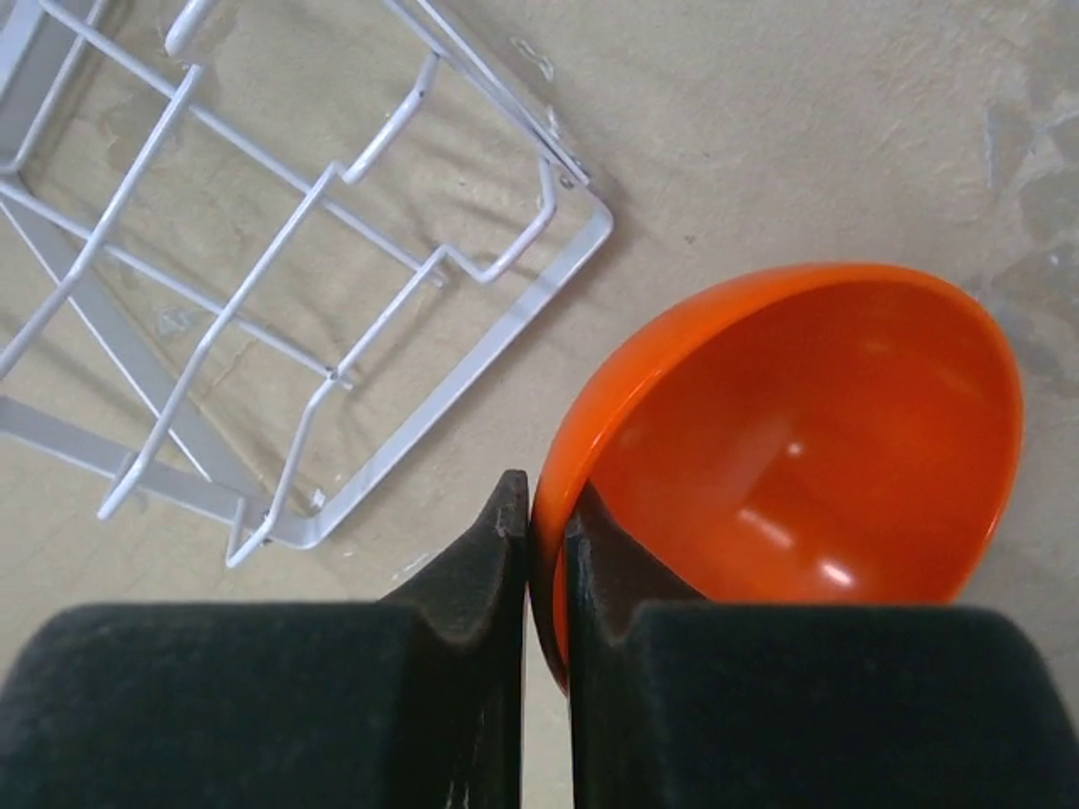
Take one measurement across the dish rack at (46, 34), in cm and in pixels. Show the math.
Physical span: about 14.0 cm
Edges: (56, 283), (563, 283)
Span in pixels = 563 - 56 = 507 px
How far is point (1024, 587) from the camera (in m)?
0.174
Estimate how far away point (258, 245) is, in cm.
22.9
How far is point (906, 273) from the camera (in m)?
0.124
